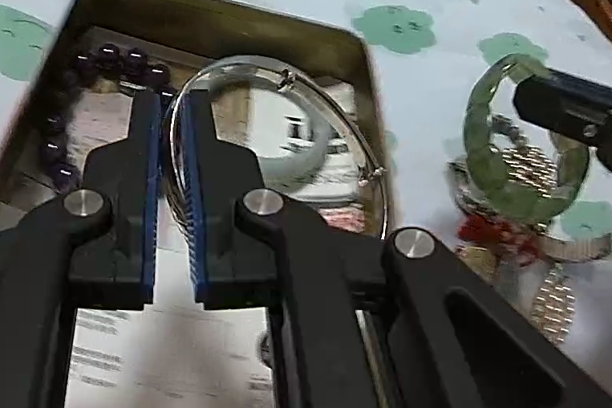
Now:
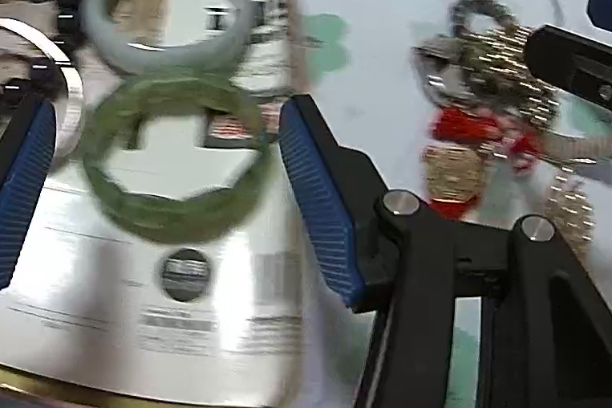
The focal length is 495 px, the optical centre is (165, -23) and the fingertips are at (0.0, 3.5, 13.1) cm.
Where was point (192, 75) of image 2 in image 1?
[284, 183]
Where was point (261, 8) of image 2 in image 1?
[336, 122]
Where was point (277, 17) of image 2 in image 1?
[347, 132]
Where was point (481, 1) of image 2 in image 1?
[502, 123]
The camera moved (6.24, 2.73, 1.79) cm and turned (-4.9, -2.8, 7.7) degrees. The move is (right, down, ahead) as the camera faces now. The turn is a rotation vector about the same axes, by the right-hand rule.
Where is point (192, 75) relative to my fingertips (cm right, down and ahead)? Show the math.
Match in image 1: (284, 183)
Lens distortion: too large to triangulate
Estimated depth ≈ 17.9 cm
Right of the camera = (x - centre x) * depth / focal length = (192 - 165) * 17.9 / 495 = 1.0 cm
Down from the camera = (y - centre y) * depth / focal length = (75 - (-23)) * 17.9 / 495 = 3.5 cm
Offset = (right, down, depth) - fingertips = (1.0, 3.5, 17.9) - (0.0, 3.5, 13.1) = (1.0, 0.0, 4.8) cm
Between the fingers? no
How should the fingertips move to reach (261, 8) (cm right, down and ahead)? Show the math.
Match in image 1: (336, 122)
Lens distortion: too large to triangulate
Estimated depth ≈ 21.4 cm
Right of the camera = (x - centre x) * depth / focal length = (261 - 165) * 21.4 / 495 = 4.2 cm
Down from the camera = (y - centre y) * depth / focal length = (8 - (-23)) * 21.4 / 495 = 1.3 cm
Offset = (right, down, depth) - fingertips = (4.2, 1.3, 21.4) - (0.0, 3.5, 13.1) = (4.2, -2.2, 8.3) cm
Between the fingers? no
